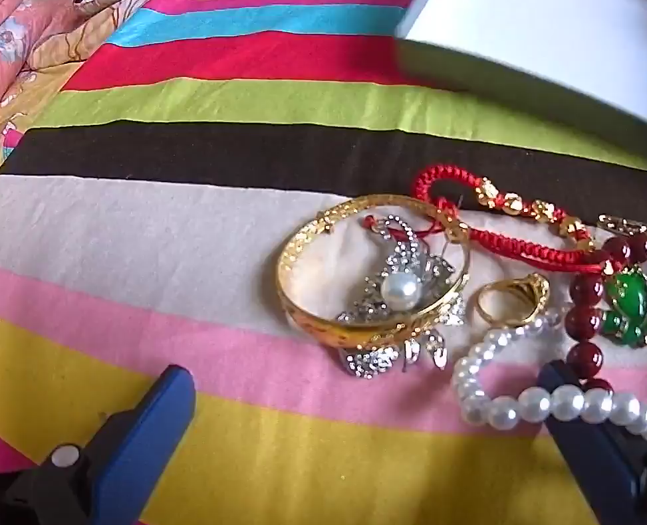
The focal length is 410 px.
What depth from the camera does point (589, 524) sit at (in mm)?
80

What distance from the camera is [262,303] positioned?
13.3 cm

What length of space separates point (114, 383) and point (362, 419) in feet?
0.269

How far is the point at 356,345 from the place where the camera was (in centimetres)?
11.2

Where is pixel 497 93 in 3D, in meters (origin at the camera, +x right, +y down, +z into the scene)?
(0.086, -0.086, 0.181)

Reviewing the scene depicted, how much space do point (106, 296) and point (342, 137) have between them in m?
0.121

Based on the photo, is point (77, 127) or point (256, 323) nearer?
point (256, 323)

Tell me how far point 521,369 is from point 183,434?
3.94 inches

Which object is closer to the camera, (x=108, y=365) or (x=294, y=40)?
(x=108, y=365)

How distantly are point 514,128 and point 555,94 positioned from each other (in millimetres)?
28

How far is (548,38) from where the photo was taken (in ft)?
0.614

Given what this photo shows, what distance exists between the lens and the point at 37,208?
177 millimetres

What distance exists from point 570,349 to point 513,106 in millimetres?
136

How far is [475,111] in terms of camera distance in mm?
183

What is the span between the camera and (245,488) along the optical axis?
10.0cm

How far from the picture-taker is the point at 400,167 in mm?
164

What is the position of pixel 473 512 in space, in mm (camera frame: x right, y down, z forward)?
(38, 67, 89)

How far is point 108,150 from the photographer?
0.195 meters

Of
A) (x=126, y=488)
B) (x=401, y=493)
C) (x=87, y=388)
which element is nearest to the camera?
(x=126, y=488)

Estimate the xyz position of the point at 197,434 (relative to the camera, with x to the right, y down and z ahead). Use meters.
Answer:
(-0.038, 0.050, 0.109)

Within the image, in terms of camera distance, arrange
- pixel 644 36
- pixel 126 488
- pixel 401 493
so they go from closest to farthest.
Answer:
pixel 126 488 → pixel 401 493 → pixel 644 36

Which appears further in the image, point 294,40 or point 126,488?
point 294,40

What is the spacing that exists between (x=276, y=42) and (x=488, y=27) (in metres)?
0.138
